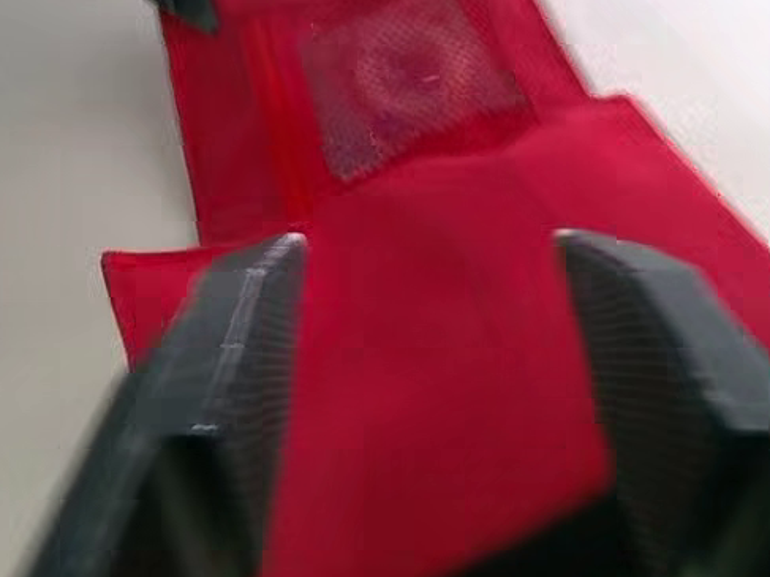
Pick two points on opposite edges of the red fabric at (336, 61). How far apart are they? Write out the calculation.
Physical span ≈ 18.7 cm
Edge pixels: (174, 93), (544, 22)
Apparent span = √((544 - 174)² + (93 - 22)²) = 377 px
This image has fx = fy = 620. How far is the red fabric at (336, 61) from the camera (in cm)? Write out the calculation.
Distance = focal length · physical span / apparent span = 620 · 18.7 / 377 = 30.8 cm
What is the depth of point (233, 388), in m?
0.062
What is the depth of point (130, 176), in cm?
25.5
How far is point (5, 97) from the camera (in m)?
0.281
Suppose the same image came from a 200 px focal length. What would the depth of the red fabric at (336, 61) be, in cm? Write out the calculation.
Distance = focal length · physical span / apparent span = 200 · 18.7 / 377 = 9.9 cm
